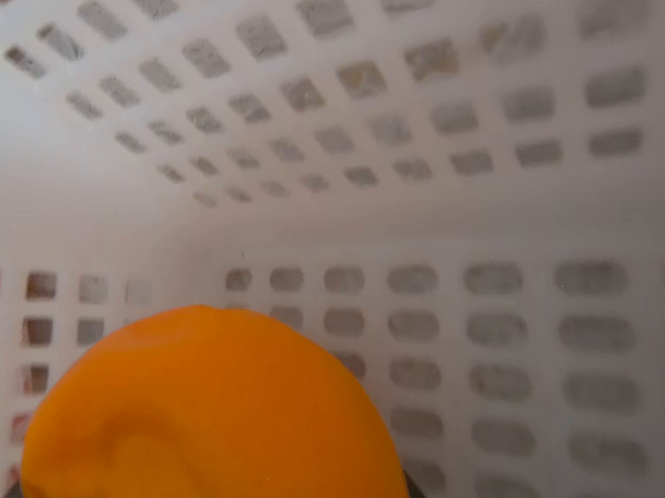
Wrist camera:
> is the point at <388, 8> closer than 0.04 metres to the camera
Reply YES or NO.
NO
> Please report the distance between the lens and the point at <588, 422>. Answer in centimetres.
Roughly 10.3 centimetres.
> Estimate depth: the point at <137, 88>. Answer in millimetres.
Estimated at 86 millimetres.
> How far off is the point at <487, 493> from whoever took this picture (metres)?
The depth is 0.108 metres.
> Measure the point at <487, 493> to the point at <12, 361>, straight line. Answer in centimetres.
About 10.3 centimetres, straight-line.
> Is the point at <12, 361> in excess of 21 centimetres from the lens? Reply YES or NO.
NO
